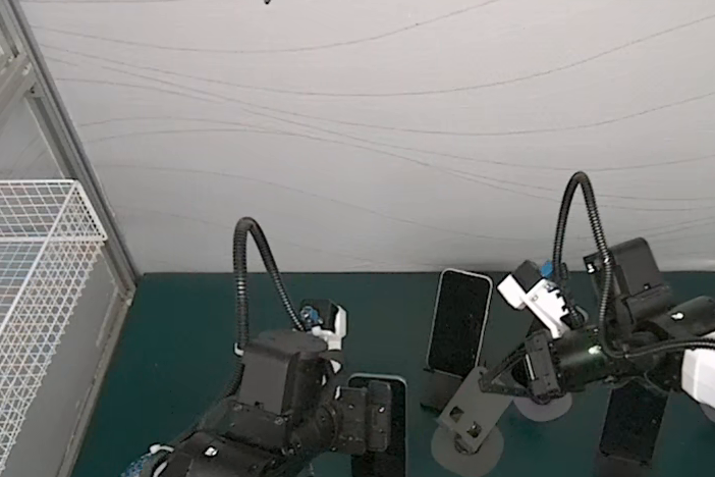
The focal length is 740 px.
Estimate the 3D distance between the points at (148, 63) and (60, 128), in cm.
16.0
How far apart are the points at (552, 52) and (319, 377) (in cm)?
59.3
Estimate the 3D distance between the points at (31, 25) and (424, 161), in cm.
53.5
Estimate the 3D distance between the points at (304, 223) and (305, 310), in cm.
44.9
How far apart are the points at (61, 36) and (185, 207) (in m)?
0.28
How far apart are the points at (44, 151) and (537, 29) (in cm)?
69.3
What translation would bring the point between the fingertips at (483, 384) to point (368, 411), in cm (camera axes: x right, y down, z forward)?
-11.6, 2.0, -10.1
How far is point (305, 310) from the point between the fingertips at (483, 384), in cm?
23.5
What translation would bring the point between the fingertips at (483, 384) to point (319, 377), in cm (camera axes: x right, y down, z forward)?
-14.4, -1.7, -21.1
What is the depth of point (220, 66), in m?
0.97
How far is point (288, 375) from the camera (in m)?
0.58
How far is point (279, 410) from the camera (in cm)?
58.6
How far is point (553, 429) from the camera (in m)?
1.09
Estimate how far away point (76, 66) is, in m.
0.98
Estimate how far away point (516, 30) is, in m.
0.93
